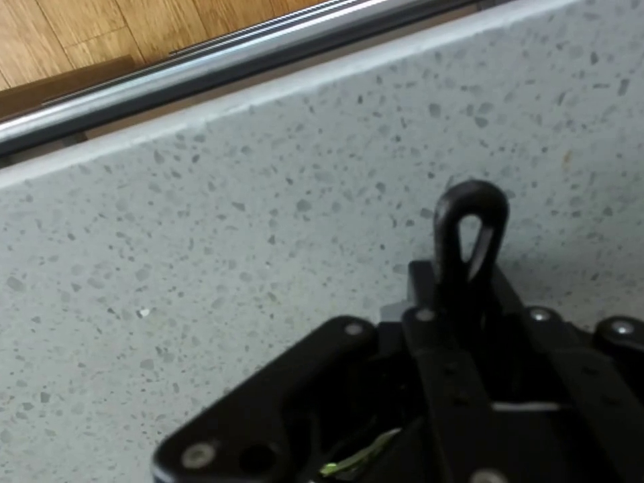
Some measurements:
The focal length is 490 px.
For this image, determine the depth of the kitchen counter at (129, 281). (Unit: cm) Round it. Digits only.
17

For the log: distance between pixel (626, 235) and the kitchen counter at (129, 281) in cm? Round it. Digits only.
17

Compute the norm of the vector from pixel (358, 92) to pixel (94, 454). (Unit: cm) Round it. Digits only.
18

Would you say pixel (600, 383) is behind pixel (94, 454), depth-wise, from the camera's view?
No

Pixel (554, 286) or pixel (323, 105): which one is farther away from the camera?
pixel (554, 286)

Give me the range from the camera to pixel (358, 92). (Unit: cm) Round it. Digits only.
14

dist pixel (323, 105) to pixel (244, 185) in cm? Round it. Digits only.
4

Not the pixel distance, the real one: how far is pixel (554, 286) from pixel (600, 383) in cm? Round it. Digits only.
9

